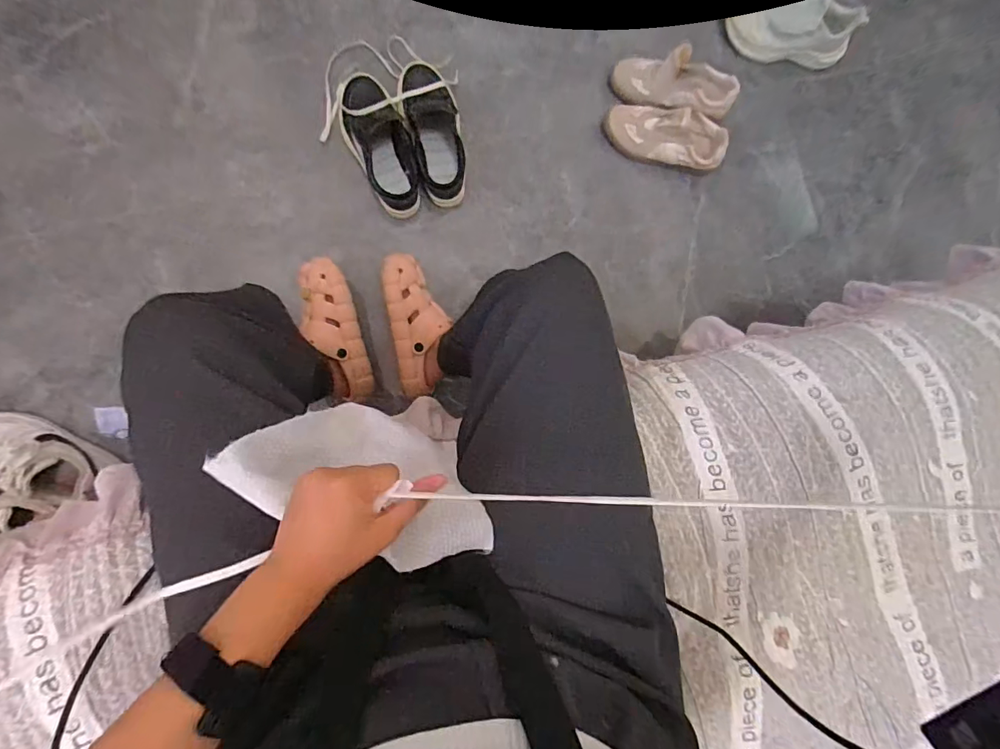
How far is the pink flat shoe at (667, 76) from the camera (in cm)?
87.6
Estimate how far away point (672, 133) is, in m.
0.854
